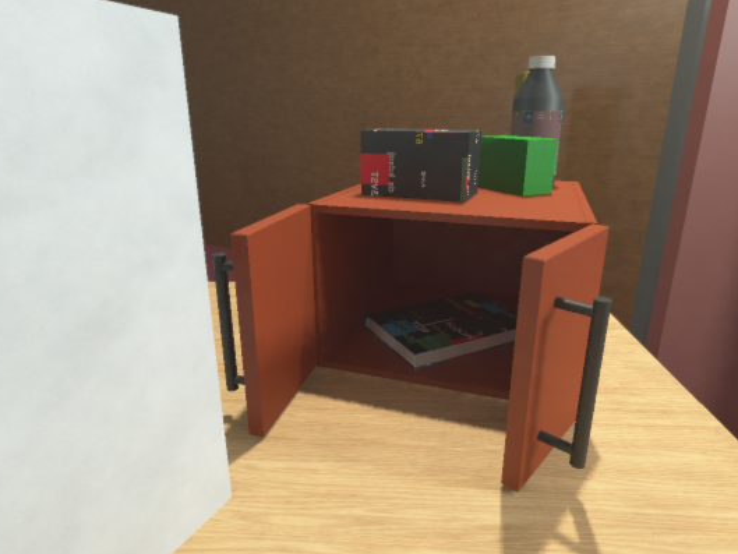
Input: Let me know the depth of the book seen at column 444, row 328.
Output: About 56.9cm
Input: In terms of depth, which comes first from the camera: the spot at pixel column 350, row 332 or the spot at pixel column 166, row 34?
Output: The spot at pixel column 166, row 34
Input: Which object lies further away from the lens, the block seen at column 516, row 163 or the spot at pixel column 558, row 267?
Output: The block seen at column 516, row 163
Input: Compute the depth of the box seen at column 420, row 163 in camera coordinates.
Output: About 49.8cm
Input: What's the z-distance of the spot at pixel column 71, row 295 from the camera?
Output: About 23.0cm
Input: quick check: the spot at pixel column 187, row 519 or the spot at pixel column 60, row 544 closer to cam?
Output: The spot at pixel column 60, row 544
Input: How distant is the spot at pixel column 350, row 332 from the book seen at column 444, row 328?
Output: About 11.8cm
Input: Between the spot at pixel column 558, row 267 and the block seen at column 516, row 163, what's the distance?
Output: About 24.4cm
